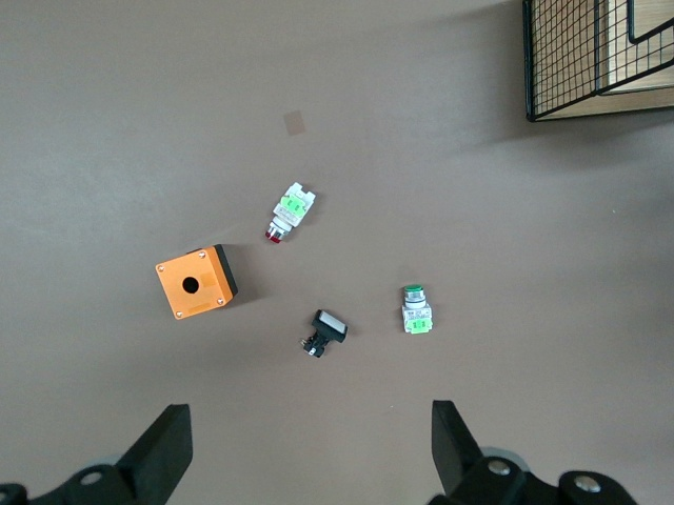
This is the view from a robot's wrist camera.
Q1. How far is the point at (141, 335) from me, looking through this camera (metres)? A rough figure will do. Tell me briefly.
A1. The camera is 0.60 m from the point at (141, 335).

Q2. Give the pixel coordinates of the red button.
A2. (285, 213)

